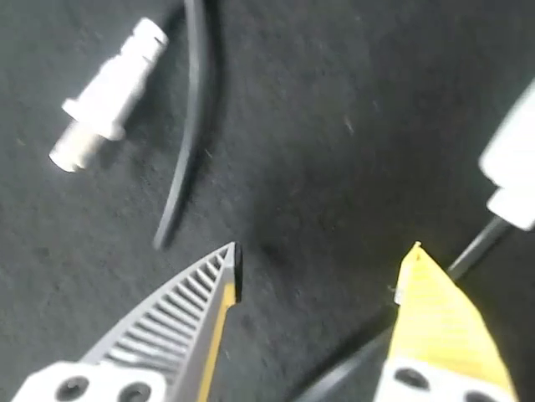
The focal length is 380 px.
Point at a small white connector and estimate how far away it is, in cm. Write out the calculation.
Position in the image: (101, 109)
Endpoints: (53, 162), (166, 40)
Size in pixels = sqrt((166 - 53)^2 + (162 - 40)^2) = 166 px
Actual size ≈ 5.4 cm
Depth = focal length * actual size / size in pixels = 380 * 5.4 / 166 = 12.4 cm
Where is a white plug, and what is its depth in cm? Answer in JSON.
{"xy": [507, 159], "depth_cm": 10.9}
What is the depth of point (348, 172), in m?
0.122
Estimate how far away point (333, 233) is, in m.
0.125
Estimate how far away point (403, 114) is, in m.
0.116
